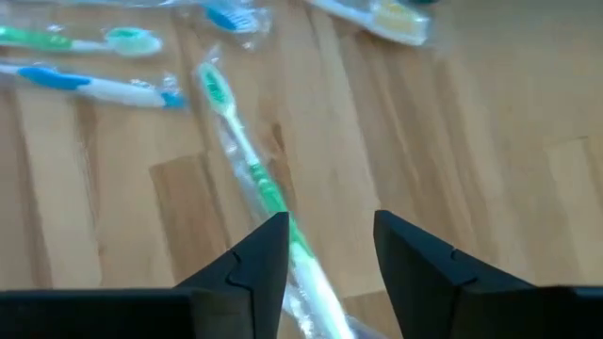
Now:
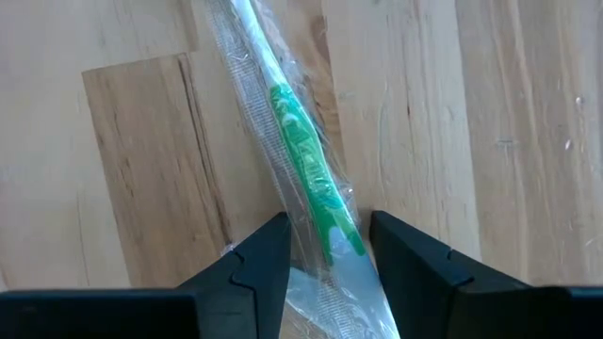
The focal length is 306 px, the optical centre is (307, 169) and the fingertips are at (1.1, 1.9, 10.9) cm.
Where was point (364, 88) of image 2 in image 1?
[306, 163]
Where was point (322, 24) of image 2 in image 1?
[279, 127]
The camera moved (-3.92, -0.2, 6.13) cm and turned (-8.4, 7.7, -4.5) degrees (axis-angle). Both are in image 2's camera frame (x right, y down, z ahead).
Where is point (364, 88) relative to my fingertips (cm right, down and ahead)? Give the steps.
Same point in image 1: (306, 163)
Lens distortion: small
With the camera's turn undone = (306, 163) rotated by (8.4, -7.7, 4.5) degrees = (267, 116)
Shift in x = 267 - 364 = -97 px
Pixels from centre = 267 - 307 = -40 px
Depth = (focal length · move right - pixels from centre · move ahead) / shift = (306 · (-3.92) - (-40) · 6.13) / (-97) = (-1199.52 - (-245.2)) / (-97) = -954.32 / (-97) = 9.8 cm
Right of the camera = (x - centre x) · depth / focal length = (364 - 307) · 9.8 / 306 = 1.8 cm
Down from the camera = (y - centre y) · depth / focal length = (88 - 169) · 9.8 / 306 = -2.6 cm
Offset = (right, down, depth) - fingertips = (1.8, -2.6, 9.8) - (1.1, 1.9, 10.9) = (0.7, -4.5, -1.1) cm
If I closed now, would that point be between the fingertips? no
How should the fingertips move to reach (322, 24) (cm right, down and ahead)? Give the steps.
Same point in image 1: (279, 127)
Lens distortion: small
With the camera's turn undone = (279, 127) rotated by (8.4, -7.7, 4.5) degrees = (241, 75)
Shift in x = 241 - 322 = -81 px
Pixels from centre = 241 - 307 = -66 px
Depth = (focal length · move right - pixels from centre · move ahead) / shift = (306 · (-3.92) - (-66) · 6.13) / (-81) = (-1199.52 - (-404.58)) / (-81) = -794.94 / (-81) = 9.8 cm
Right of the camera = (x - centre x) · depth / focal length = (322 - 307) · 9.8 / 306 = 0.5 cm
Down from the camera = (y - centre y) · depth / focal length = (24 - 169) · 9.8 / 306 = -4.6 cm
Offset = (right, down, depth) - fingertips = (0.5, -4.6, 9.8) - (1.1, 1.9, 10.9) = (-0.6, -6.5, -1.1) cm
If I closed now, would that point be between the fingertips? no
